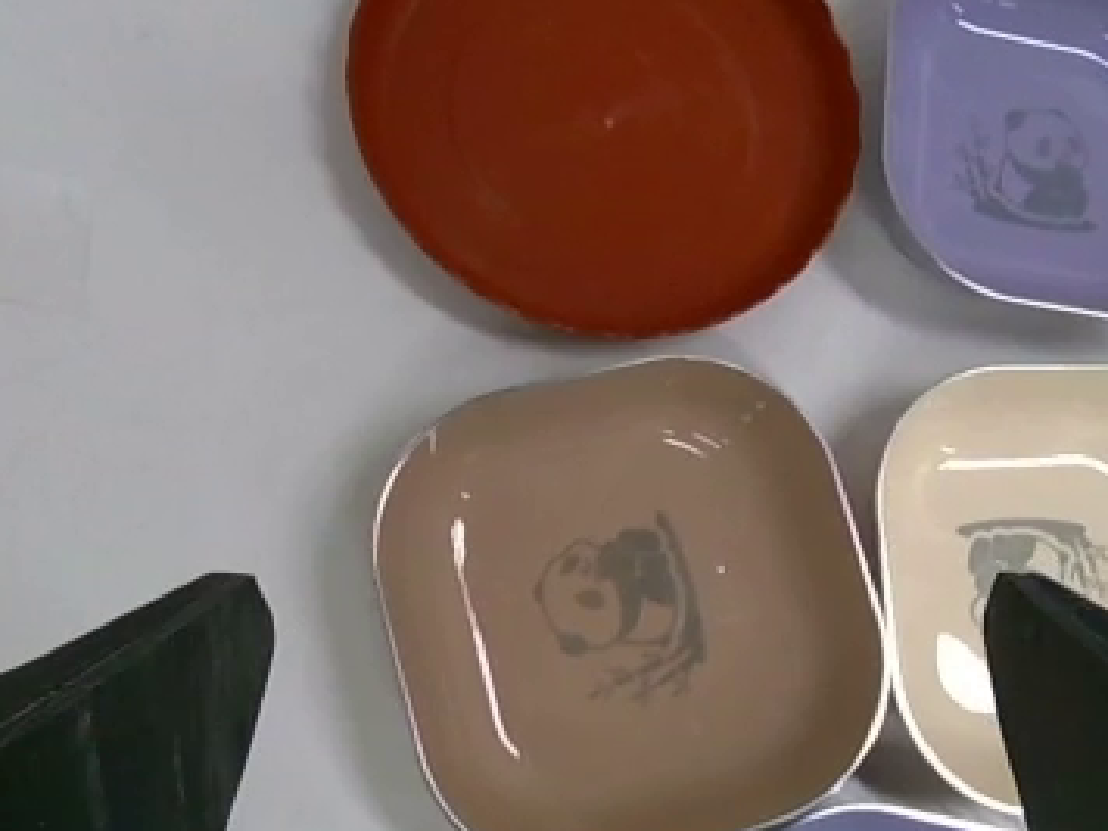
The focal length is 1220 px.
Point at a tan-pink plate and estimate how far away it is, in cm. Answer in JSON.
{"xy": [636, 620], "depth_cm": 38.7}
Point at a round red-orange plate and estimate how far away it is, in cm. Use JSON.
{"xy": [608, 107], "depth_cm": 41.8}
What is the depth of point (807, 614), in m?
0.39
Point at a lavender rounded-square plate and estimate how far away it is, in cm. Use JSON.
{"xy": [1065, 113], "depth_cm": 46.0}
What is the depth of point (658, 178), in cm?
41.7
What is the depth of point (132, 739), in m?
0.11
